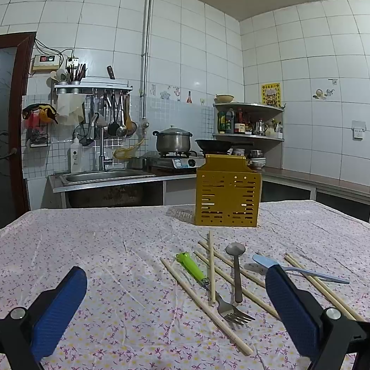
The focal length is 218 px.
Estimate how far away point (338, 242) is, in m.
0.382
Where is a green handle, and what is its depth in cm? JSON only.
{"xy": [193, 268], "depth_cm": 31.6}
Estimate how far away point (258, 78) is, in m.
2.059
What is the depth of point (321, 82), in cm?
148.3
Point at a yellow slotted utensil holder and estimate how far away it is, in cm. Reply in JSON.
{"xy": [227, 191], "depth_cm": 48.9}
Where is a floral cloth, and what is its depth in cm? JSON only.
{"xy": [69, 251], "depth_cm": 35.8}
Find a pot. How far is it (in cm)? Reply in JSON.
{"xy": [173, 142], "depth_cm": 145.2}
